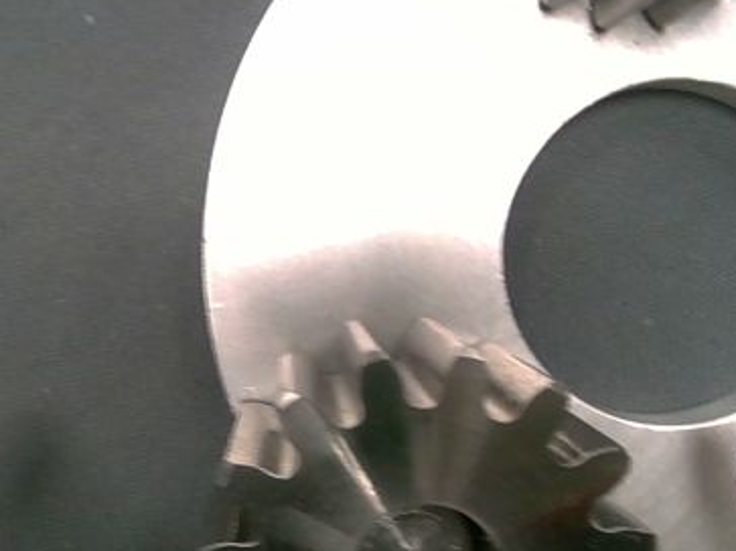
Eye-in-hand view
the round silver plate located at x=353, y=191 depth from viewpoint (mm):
110
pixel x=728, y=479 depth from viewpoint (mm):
120
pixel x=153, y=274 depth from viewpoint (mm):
116
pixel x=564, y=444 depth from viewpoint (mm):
87
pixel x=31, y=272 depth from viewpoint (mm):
114
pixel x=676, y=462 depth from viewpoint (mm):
118
